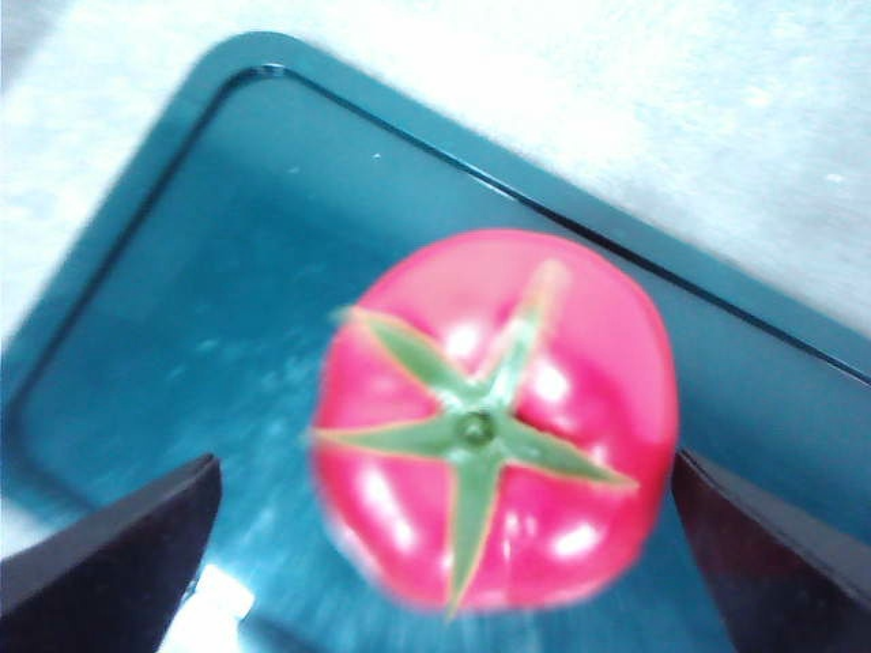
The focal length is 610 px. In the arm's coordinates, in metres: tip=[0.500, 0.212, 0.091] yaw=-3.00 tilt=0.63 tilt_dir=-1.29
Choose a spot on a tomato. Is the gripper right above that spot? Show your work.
Tomato: at (497, 423)
Going straight down, the gripper lands at: (451, 472)
Offset right in the image ≈ 0.010 m
Offset up in the image ≈ 0.008 m
Image right, in the arm's axes = (cos(yaw), sin(yaw)) = (cos(-3.00), sin(-3.00)) = (-0.990, -0.141)
Image up, in the arm's axes = (-sin(yaw), cos(yaw)) = (0.141, -0.990)
Move = offset right × image right + offset up × image up = 0.010 × (-0.990, -0.141) + 0.008 × (0.141, -0.990) = (-0.009, -0.009) m
Goal = tip + move = (0.500, 0.212) + (-0.009, -0.009) = (0.491, 0.203) m
Length of the move = √((-0.009)² + (-0.009)²) = 0.013 m
Lined up (within 0.02 m)? 0.013 < 0.02, so yes
